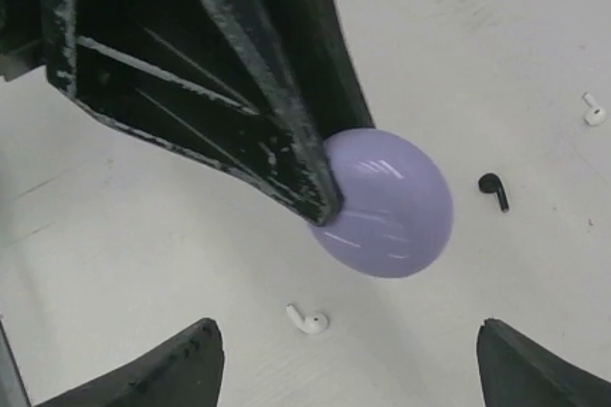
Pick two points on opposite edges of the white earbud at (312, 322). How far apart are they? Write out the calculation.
True size ~ 2.9 cm
Edge pixels: (288, 315), (326, 327)
Apparent size = sqrt((326 - 288)**2 + (327 - 315)**2) = 40 px
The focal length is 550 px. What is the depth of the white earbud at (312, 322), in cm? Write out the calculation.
Distance from the camera = focal length * true size / apparent size = 550 * 2.9 / 40 = 39.9 cm
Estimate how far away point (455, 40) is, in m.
0.492
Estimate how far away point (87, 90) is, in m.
0.149
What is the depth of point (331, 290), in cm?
40.2
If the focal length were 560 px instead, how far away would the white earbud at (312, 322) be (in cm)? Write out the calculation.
Distance from the camera = focal length * true size / apparent size = 560 * 2.9 / 40 = 40.6 cm
